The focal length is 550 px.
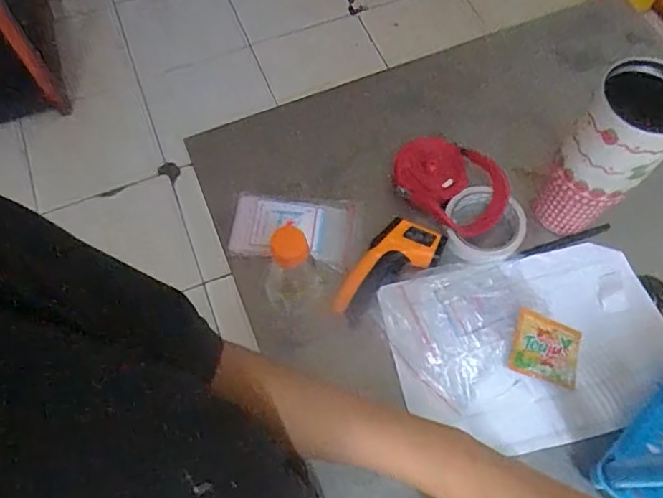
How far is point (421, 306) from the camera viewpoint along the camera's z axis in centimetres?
63.0

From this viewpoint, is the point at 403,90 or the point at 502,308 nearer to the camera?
the point at 502,308

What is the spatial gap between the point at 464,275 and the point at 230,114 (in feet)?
1.299

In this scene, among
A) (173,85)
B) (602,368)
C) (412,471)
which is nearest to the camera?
(412,471)

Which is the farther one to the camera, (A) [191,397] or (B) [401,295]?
(B) [401,295]

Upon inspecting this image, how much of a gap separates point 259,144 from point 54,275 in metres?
0.548

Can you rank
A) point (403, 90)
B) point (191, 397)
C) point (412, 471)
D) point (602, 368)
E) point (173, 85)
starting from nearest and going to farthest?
point (412, 471) < point (191, 397) < point (602, 368) < point (173, 85) < point (403, 90)

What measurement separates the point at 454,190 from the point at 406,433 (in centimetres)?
39.7

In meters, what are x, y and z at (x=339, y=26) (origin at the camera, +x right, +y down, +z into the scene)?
(0.010, -0.293, 0.727)

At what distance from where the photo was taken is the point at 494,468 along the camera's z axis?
320mm

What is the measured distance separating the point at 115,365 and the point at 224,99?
48.7cm

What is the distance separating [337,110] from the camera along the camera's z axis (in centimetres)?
81.3

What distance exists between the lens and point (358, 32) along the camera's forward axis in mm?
781

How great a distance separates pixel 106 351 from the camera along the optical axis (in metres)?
0.338

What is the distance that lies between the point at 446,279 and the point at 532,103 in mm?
397

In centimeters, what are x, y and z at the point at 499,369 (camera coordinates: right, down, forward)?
(18.2, 13.1, 59.7)

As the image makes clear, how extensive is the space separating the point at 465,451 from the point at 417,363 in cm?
28.6

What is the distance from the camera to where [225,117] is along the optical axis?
77.8 cm

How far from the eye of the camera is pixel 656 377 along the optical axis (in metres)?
0.569

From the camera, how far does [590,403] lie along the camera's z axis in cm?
58.0

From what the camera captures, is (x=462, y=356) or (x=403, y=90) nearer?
(x=462, y=356)

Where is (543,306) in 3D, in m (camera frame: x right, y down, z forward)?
(0.245, 0.066, 0.635)

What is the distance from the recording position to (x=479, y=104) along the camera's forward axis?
0.856m
